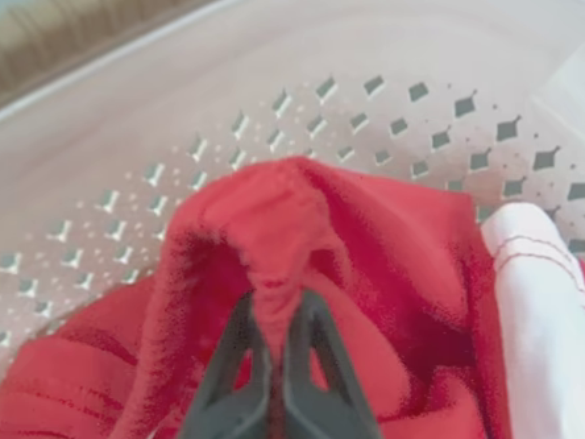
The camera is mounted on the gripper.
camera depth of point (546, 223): 0.167 m.
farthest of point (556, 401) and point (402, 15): Point (402, 15).
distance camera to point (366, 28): 0.158 m.
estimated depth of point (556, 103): 0.166 m.
